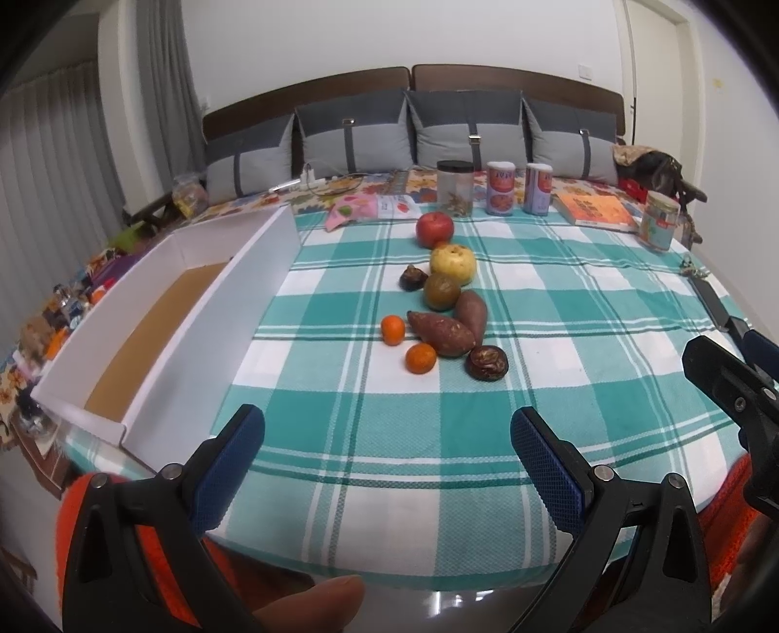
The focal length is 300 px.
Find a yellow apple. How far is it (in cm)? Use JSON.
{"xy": [455, 260], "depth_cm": 39.2}
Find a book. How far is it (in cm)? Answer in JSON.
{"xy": [599, 212], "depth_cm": 56.5}
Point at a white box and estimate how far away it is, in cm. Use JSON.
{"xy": [171, 412], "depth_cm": 21.5}
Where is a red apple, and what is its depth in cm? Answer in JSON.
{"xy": [434, 227], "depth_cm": 48.5}
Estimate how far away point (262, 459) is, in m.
0.246
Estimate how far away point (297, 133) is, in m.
1.311
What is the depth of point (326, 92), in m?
1.223
